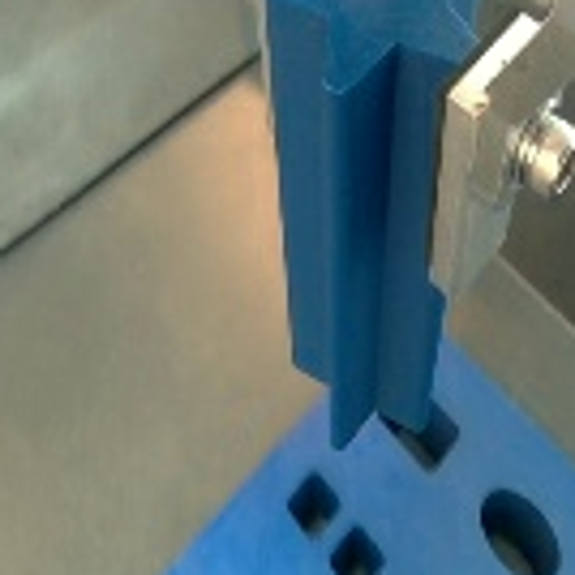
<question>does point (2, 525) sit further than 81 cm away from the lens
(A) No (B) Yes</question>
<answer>(A)</answer>
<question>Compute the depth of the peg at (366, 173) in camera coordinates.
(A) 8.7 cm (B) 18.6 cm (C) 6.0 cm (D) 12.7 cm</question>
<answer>(D)</answer>
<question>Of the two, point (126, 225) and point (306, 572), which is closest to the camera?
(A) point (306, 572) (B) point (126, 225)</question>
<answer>(A)</answer>
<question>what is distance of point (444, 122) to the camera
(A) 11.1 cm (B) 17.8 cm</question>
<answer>(A)</answer>
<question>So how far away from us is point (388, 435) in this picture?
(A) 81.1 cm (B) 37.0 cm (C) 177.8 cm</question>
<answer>(B)</answer>
